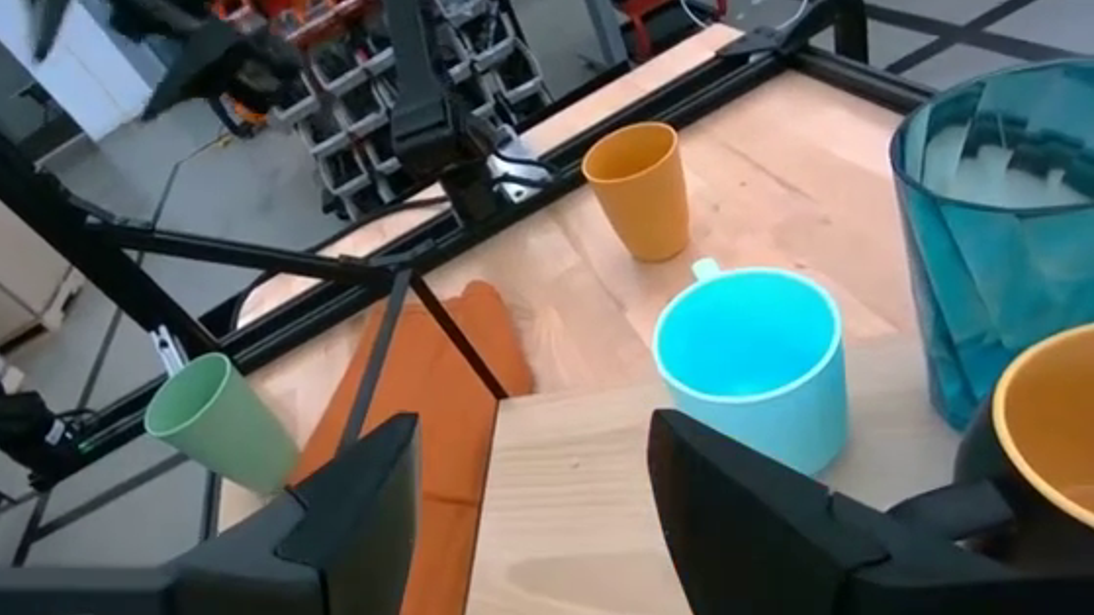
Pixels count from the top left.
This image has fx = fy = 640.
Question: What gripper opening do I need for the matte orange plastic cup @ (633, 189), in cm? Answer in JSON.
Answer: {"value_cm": 6.9}

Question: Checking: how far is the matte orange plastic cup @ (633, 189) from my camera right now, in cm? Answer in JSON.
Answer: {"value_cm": 50.6}

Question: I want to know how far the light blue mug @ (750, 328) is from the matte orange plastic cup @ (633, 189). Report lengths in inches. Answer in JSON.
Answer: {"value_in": 7.8}

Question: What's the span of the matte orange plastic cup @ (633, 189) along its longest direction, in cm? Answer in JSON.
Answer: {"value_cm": 11.6}

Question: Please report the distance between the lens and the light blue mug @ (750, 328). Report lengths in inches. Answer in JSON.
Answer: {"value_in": 13.5}

